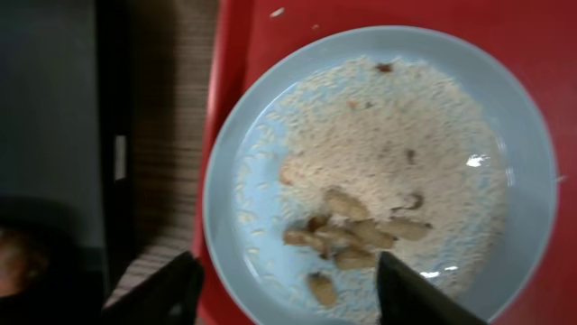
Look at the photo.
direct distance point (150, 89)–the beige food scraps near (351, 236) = 14.0 centimeters
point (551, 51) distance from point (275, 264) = 19.8 centimeters
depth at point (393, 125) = 15.9 centimeters
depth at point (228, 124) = 14.5 centimeters
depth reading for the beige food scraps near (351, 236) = 16.3 centimeters
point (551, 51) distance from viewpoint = 16.2 centimeters
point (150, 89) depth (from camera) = 16.5 centimeters
